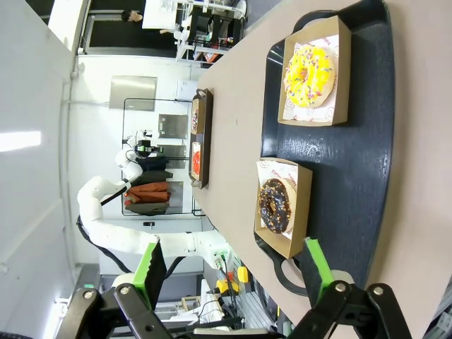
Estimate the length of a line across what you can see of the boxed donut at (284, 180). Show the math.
True span ~ 15.1 cm
Edges: (280, 253), (285, 159)
Apparent span = sqrt((285 - 280)**2 + (253 - 159)**2) = 94 px
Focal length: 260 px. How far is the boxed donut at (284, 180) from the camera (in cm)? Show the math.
Distance = focal length * true span / apparent span = 260 * 15.1 / 94 = 41.8 cm
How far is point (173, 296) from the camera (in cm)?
448.2
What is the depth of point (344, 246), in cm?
30.0
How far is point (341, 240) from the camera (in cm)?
30.6
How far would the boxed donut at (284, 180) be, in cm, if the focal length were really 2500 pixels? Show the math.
Distance = focal length * true span / apparent span = 2500 * 15.1 / 94 = 401.6 cm
